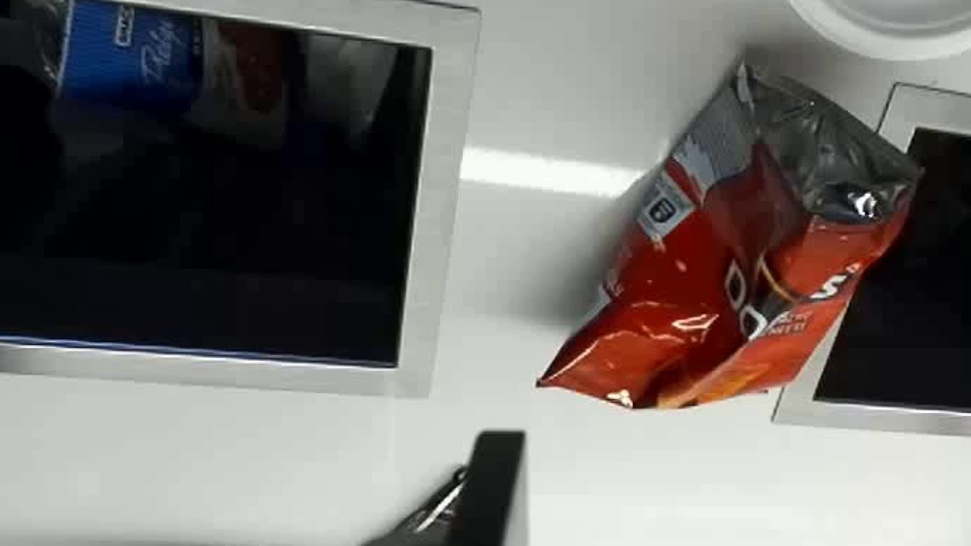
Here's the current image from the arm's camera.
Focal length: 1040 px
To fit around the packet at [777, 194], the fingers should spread 0.098 metres.
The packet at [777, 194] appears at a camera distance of 0.393 metres.
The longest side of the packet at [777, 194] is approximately 0.158 metres.
